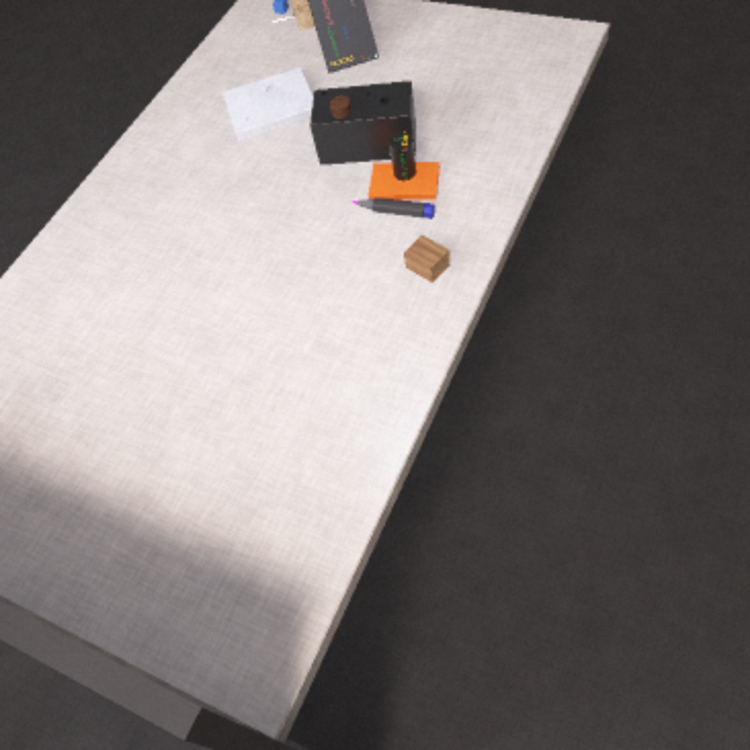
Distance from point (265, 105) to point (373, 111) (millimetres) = 208 millimetres
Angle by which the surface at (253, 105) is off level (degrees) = 0°
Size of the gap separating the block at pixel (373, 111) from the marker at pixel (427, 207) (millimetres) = 83 millimetres
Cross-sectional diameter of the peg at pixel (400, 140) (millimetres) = 30 millimetres
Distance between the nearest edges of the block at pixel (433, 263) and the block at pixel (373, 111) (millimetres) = 167 millimetres
